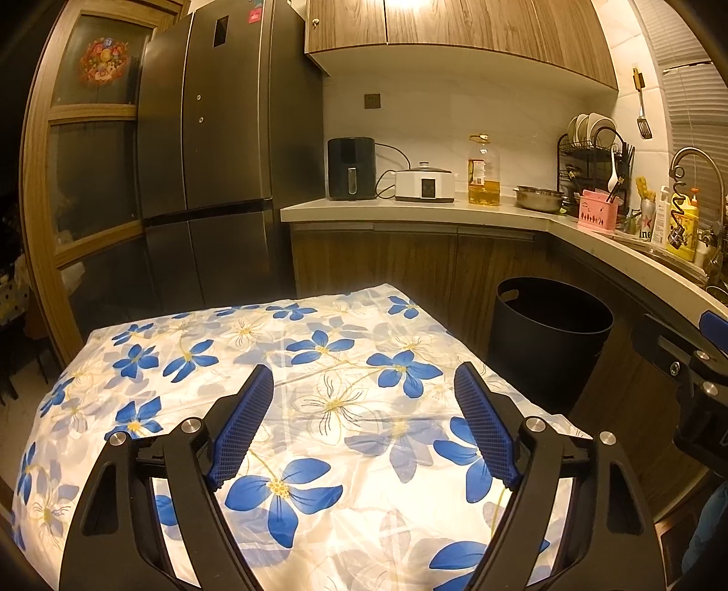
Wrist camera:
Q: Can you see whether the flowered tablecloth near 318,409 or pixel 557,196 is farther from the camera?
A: Pixel 557,196
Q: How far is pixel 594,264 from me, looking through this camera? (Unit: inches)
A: 21.9 in
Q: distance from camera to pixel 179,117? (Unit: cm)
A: 74.4 cm
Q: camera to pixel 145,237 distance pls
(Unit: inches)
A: 41.5 in
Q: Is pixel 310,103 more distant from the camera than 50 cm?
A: Yep
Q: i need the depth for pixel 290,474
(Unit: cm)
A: 21.5 cm
